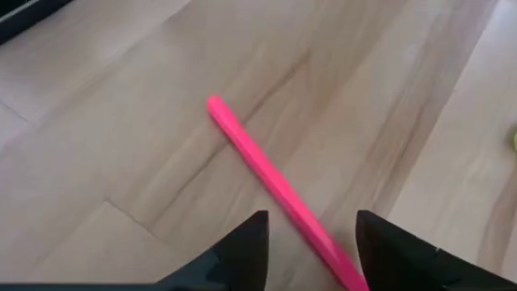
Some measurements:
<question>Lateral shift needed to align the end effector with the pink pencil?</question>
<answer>0.5 cm to the right</answer>
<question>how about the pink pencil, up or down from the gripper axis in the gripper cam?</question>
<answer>Down</answer>
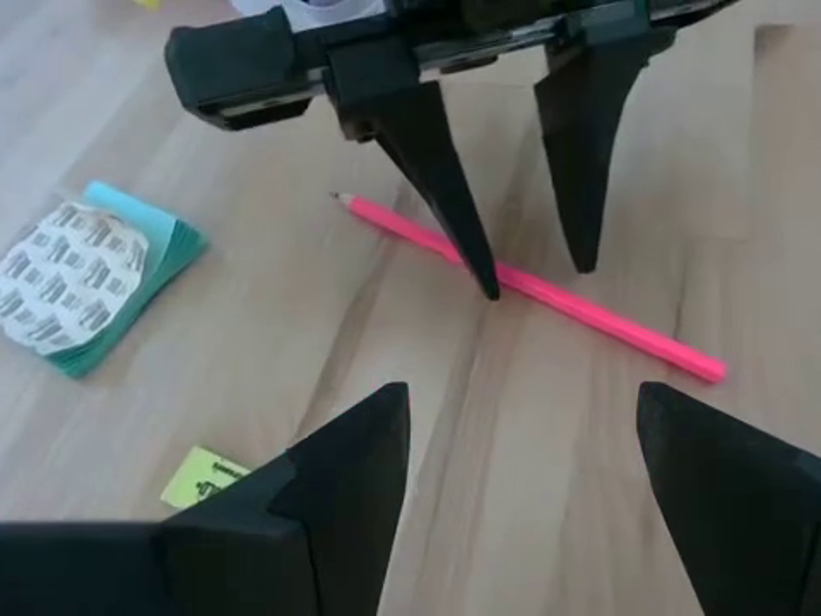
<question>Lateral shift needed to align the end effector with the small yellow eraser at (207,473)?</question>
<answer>9.9 cm to the left</answer>
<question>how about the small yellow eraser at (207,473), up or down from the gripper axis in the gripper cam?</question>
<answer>Down</answer>
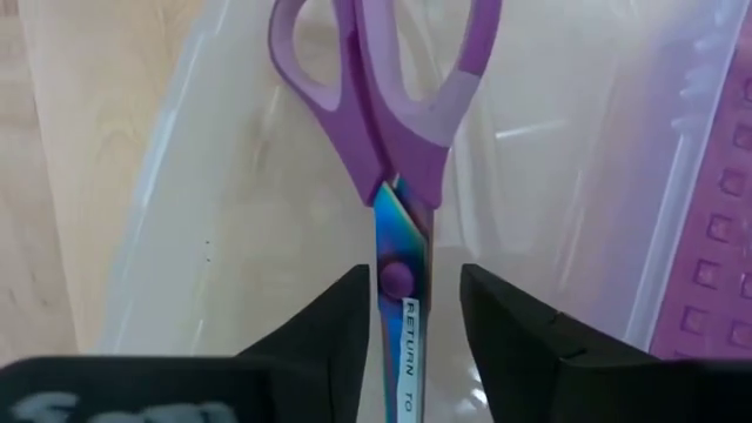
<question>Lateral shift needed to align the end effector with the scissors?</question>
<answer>0.8 cm to the left</answer>
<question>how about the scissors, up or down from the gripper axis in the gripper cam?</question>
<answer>Up</answer>
